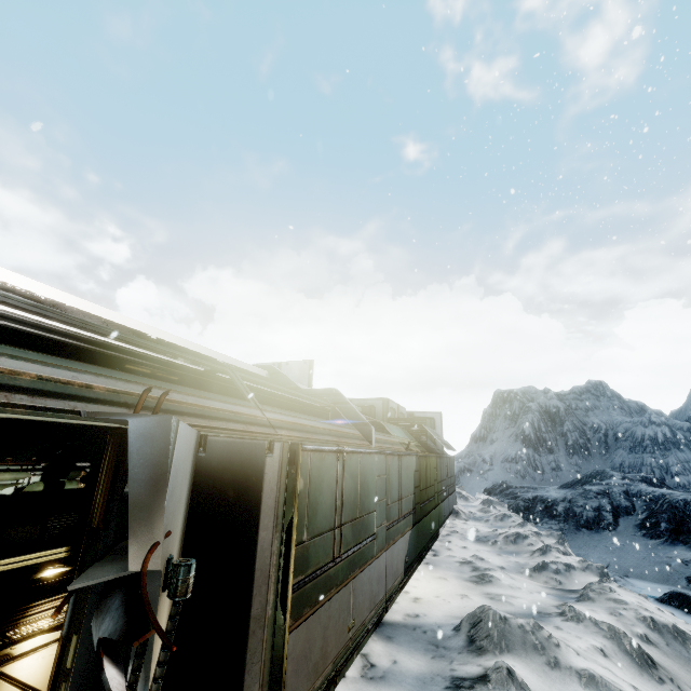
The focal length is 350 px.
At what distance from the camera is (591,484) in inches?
795

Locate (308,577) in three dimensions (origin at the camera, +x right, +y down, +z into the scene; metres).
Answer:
(-0.42, 2.61, 3.90)

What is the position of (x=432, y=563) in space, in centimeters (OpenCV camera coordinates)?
(241, 604, 959)

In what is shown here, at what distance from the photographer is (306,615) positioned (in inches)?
149

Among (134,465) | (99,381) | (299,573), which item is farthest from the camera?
(299,573)

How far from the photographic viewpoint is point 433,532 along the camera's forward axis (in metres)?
11.6

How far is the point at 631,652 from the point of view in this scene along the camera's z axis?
539cm

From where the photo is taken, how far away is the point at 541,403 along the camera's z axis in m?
35.1

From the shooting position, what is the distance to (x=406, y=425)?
14.1m

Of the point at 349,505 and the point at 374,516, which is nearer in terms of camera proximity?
the point at 349,505

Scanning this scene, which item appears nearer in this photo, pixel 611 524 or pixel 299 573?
pixel 299 573

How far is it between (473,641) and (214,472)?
5.14 metres

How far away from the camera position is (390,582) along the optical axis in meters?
6.72

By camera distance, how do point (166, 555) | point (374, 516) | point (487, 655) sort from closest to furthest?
point (166, 555) → point (487, 655) → point (374, 516)

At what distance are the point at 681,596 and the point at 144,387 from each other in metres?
14.5

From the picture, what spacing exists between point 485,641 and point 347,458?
133 inches

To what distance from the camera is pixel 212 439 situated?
2.92 meters

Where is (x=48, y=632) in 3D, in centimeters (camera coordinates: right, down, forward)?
(-500, 482, 581)

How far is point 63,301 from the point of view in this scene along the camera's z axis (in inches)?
182

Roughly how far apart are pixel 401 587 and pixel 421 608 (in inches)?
29.4

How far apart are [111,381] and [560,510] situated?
20756 millimetres

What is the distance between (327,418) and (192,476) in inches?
527

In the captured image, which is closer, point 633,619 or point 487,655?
point 487,655
